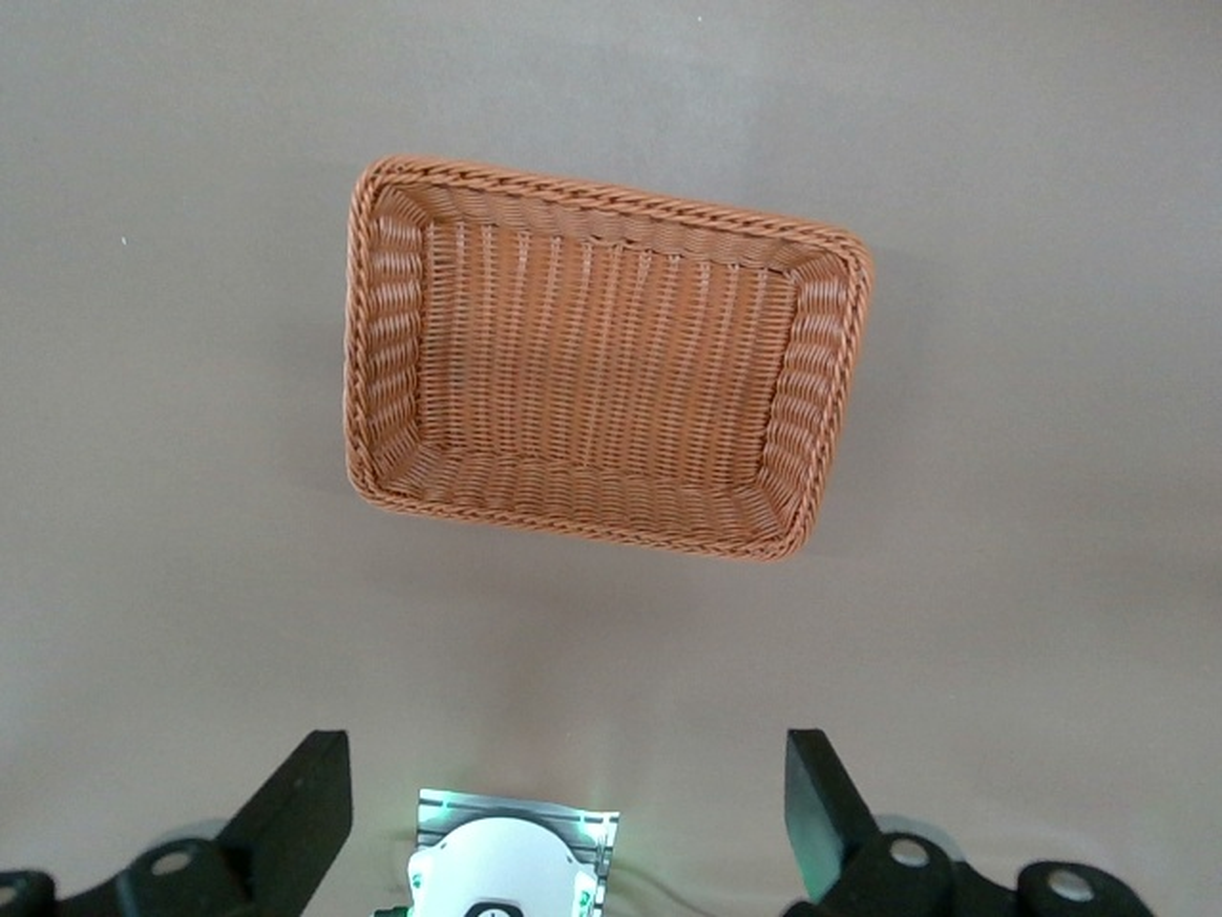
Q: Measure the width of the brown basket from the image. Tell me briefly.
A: About 237 mm, judging by the image.
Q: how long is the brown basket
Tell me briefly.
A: My estimate is 338 mm.
